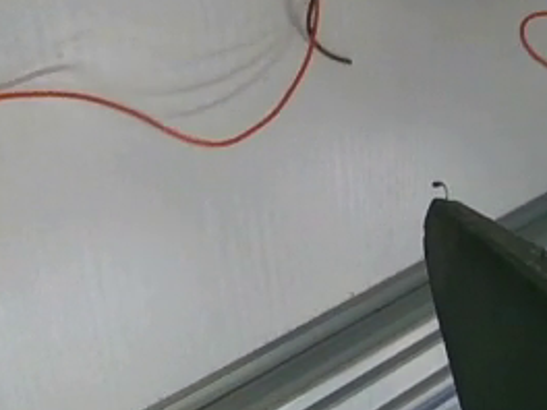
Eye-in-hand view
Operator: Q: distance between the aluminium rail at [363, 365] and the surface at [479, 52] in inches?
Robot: 6.4 inches.
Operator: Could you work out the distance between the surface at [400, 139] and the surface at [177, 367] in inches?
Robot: 5.3 inches.
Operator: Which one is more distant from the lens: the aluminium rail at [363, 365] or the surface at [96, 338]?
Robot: The aluminium rail at [363, 365].
